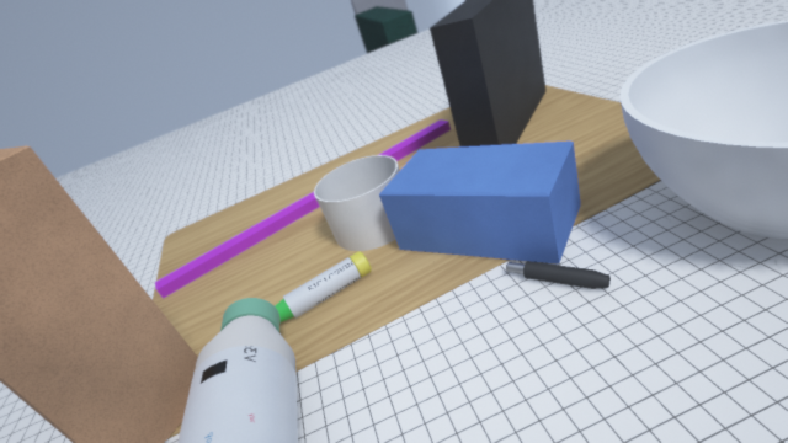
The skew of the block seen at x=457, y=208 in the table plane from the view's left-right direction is 30°.
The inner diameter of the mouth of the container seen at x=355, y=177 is 6 cm.
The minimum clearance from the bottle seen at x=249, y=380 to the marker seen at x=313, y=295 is 1 cm.
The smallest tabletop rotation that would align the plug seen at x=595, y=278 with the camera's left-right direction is 34°.
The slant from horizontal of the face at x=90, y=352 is 90°.
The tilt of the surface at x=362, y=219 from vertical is 0°.
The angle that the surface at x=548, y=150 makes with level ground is 0°.
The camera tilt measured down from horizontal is 30°.
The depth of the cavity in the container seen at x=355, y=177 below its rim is 4 cm.
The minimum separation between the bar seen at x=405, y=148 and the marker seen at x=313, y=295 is 11 cm.
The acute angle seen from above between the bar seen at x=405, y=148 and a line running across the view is 33°.
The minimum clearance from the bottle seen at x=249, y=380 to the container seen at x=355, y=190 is 8 cm.
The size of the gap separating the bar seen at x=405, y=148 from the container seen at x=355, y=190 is 4 cm.
